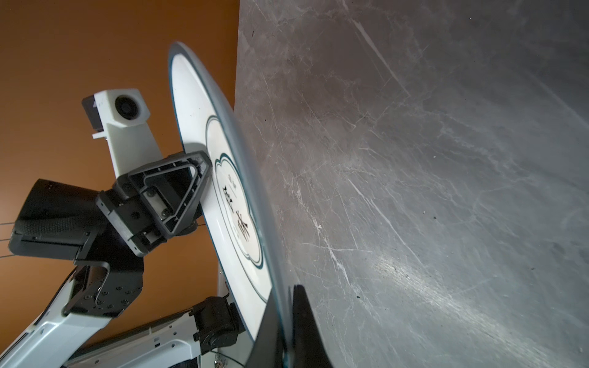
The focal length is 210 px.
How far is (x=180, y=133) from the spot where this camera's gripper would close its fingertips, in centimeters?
15.7

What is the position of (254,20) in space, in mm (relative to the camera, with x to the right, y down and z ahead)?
(-78, -348, 486)

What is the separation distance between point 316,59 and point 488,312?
0.342m

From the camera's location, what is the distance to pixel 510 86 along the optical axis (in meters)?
0.158

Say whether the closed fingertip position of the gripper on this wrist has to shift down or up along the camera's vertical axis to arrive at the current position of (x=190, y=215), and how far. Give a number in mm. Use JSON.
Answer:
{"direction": "up", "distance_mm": 19}

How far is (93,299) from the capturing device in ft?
0.774

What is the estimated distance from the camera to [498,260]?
0.166 meters

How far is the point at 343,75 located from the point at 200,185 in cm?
23.3

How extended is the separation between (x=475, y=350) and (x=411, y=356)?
0.065 m

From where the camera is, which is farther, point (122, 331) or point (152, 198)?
point (122, 331)

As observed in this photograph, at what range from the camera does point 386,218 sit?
9.44 inches

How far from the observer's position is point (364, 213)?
0.264 m

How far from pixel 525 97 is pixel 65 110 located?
0.734 metres

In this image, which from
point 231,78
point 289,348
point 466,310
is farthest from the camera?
point 231,78

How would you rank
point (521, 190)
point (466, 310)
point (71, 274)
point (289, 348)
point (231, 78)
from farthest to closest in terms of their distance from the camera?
point (231, 78)
point (71, 274)
point (466, 310)
point (521, 190)
point (289, 348)

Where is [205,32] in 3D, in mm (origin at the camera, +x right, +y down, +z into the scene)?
(-225, -374, 567)

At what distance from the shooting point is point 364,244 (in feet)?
0.870

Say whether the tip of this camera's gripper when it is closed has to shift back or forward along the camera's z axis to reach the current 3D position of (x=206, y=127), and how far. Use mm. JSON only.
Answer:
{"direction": "forward", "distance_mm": 50}

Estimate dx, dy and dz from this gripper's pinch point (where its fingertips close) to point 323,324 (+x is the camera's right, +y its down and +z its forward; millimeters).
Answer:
(59, 167, 234)

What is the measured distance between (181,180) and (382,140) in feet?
0.731

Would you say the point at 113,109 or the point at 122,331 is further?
the point at 122,331

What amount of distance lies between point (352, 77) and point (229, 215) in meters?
0.230

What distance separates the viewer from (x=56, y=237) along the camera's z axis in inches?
7.80

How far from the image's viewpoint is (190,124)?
16.1 cm

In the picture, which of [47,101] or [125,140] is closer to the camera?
[125,140]

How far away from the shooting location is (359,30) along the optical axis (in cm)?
26.2

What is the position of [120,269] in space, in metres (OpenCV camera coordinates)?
(-0.192, 0.099, 0.238)
